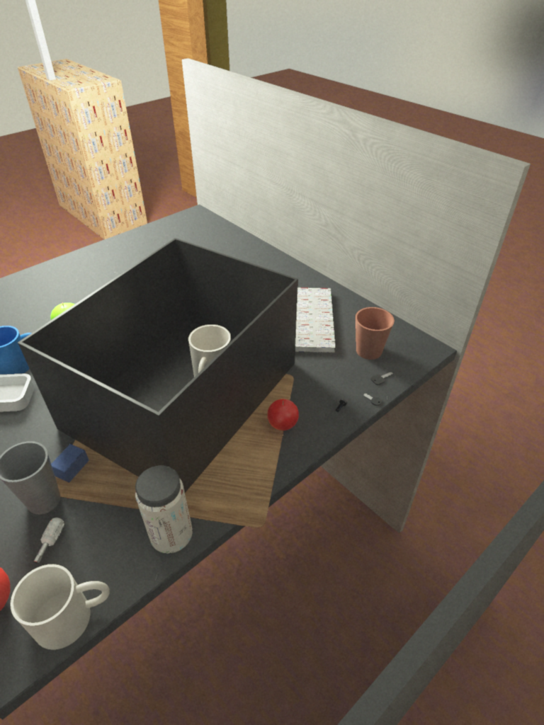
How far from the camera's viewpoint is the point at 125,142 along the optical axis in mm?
2876

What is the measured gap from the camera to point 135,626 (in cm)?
147.3

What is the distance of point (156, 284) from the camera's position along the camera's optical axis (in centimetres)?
106.7

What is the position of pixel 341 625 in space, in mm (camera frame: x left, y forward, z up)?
(-204, 1475, -770)

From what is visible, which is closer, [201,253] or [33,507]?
[33,507]

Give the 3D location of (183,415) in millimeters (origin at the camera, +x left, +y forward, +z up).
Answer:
(135, 765, -80)

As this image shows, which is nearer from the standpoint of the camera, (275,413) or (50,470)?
(50,470)

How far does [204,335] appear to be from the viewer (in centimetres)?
104.5

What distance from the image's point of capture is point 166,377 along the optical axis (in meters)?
1.07

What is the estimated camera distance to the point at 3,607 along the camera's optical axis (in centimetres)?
71.0

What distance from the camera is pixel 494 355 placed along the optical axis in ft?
7.66

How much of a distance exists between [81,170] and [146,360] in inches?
87.85

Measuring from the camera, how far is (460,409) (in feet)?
6.86

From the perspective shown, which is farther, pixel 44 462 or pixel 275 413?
pixel 275 413

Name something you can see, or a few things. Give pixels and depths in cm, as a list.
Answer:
- jar [163,508]: 70.2 cm

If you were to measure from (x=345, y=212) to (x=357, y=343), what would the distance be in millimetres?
328

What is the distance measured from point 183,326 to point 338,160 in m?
0.52

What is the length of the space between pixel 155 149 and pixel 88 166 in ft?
5.16
